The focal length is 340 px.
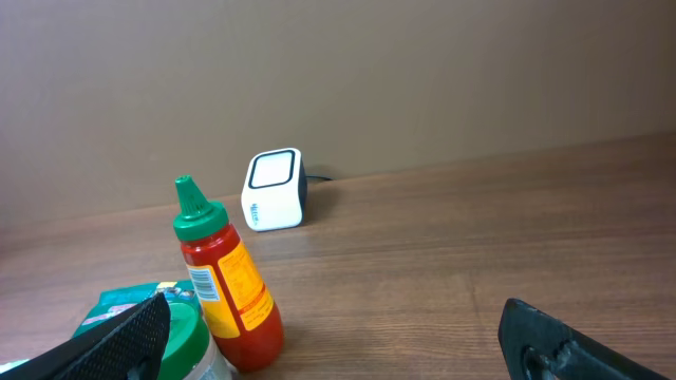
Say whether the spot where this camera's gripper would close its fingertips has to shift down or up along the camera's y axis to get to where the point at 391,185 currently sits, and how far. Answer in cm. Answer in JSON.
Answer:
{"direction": "up", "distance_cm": 4.1}

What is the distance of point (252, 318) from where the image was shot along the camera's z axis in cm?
27.9

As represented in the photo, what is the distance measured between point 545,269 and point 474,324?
10.2cm

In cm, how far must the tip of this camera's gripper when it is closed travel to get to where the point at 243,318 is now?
20.6

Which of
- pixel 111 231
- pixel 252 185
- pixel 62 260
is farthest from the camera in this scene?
pixel 111 231

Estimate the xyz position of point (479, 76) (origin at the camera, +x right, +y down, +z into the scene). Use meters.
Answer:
(0.225, -0.176, 0.533)

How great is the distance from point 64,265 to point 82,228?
15.6 centimetres

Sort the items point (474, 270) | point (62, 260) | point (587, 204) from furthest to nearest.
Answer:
1. point (62, 260)
2. point (587, 204)
3. point (474, 270)

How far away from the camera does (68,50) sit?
587 mm

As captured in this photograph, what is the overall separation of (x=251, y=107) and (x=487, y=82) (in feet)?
1.283

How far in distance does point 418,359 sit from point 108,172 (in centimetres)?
69.9

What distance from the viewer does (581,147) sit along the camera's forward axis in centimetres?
55.4

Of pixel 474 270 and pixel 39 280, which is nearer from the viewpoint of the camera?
pixel 474 270

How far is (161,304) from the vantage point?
3.58 inches

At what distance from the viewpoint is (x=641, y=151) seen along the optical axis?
50.2cm

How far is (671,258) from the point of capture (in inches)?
12.49

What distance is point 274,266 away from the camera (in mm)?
438

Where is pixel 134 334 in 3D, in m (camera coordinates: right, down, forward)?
(-0.046, 0.034, 0.079)

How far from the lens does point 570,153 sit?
540 millimetres

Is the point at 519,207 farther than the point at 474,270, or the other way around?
the point at 519,207

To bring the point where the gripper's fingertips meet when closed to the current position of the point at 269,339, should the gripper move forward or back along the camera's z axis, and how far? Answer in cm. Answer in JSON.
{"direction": "forward", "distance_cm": 19.9}

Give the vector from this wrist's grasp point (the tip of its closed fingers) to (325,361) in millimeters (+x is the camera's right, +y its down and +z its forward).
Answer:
(-8, 115, 202)

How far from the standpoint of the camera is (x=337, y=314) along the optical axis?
0.343 meters

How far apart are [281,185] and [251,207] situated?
0.055m

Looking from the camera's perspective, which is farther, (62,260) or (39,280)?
(62,260)

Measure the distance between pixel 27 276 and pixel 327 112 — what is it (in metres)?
0.567

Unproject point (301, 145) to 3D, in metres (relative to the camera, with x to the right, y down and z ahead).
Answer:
(-0.060, -0.079, 0.622)
